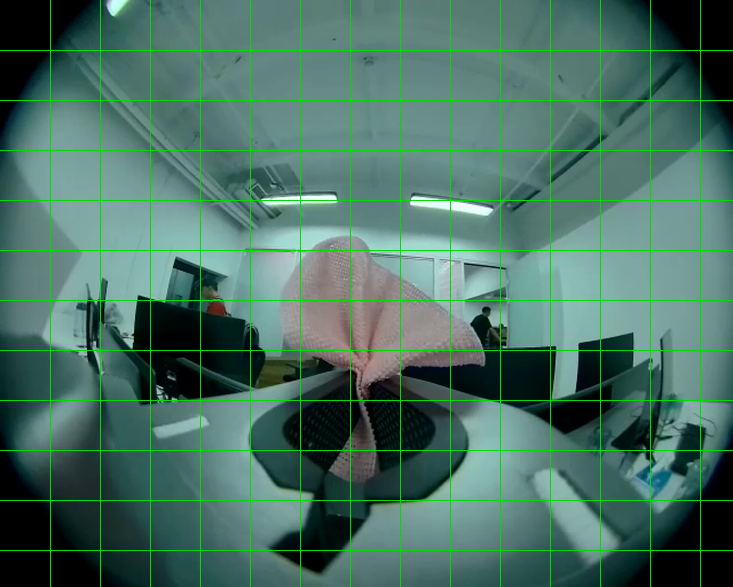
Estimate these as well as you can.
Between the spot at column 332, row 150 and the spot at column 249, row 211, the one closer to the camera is the spot at column 332, row 150.
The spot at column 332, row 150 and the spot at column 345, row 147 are 0.18 m apart.
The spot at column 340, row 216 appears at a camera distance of 2.96 m.
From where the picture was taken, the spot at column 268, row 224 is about 3.05 m away.
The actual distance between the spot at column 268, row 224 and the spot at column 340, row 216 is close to 1.48 m.
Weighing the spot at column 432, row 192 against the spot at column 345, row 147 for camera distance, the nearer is the spot at column 345, row 147.
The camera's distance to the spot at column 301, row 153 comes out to 2.05 m.
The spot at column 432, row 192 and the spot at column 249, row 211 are 3.49 m apart.
